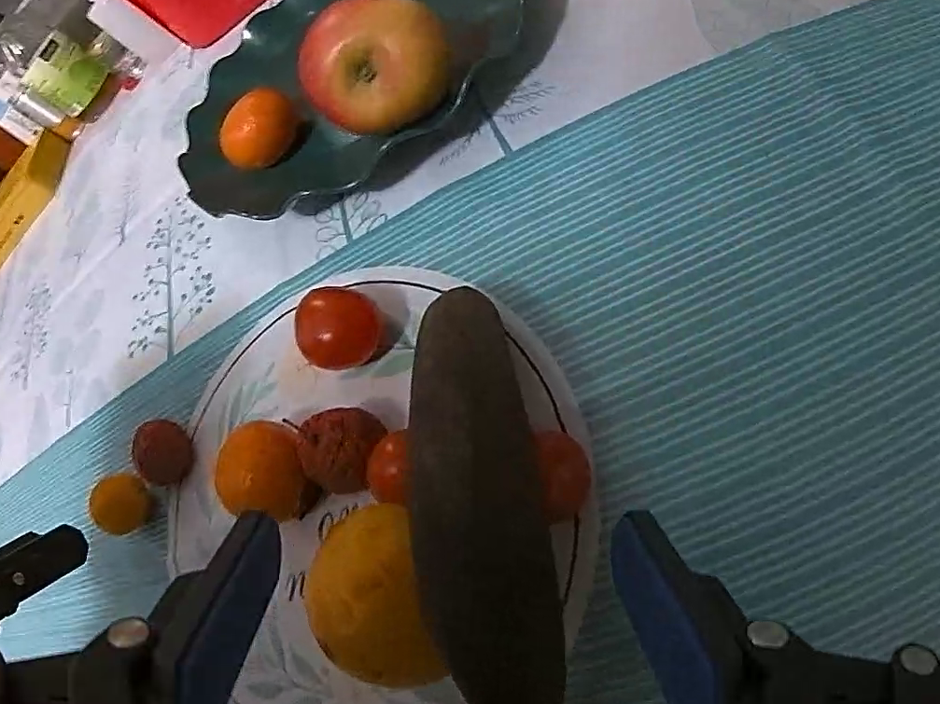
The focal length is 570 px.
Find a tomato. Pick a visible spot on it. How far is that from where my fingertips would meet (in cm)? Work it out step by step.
Where the fingertips would meet: pixel (449, 523), depth ≈ 12.9 cm
Tomato: pixel (337, 328), depth ≈ 20.7 cm
Forward = object depth - fingertip depth = 20.7 - 12.9 = 7.8 cm
Right of the fingertips ≈ -4.1 cm
Down from the fingertips ≈ -5.0 cm
Distance = √(forward² + right² + down²) = √(7.8² + (-4.1)² + (-5.0)²) = 10.1 cm
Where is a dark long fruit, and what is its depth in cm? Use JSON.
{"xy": [482, 543], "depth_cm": 12.3}
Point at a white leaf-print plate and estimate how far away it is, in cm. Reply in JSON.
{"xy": [295, 703], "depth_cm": 19.1}
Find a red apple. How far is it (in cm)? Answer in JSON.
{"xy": [373, 59], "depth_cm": 20.9}
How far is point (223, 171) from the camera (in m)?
0.298
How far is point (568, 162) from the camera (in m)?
0.211
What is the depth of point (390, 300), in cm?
23.0
